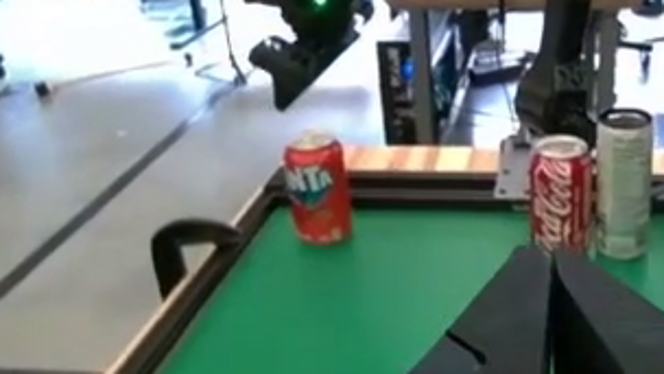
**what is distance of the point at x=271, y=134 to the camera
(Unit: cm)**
342.0 cm

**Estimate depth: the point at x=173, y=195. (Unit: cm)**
297.8 cm

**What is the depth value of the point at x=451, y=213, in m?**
0.855 m

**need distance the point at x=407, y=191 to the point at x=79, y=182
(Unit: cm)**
257.3 cm

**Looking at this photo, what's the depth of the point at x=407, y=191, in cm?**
90.0 cm

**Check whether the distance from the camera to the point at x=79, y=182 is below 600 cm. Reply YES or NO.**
YES

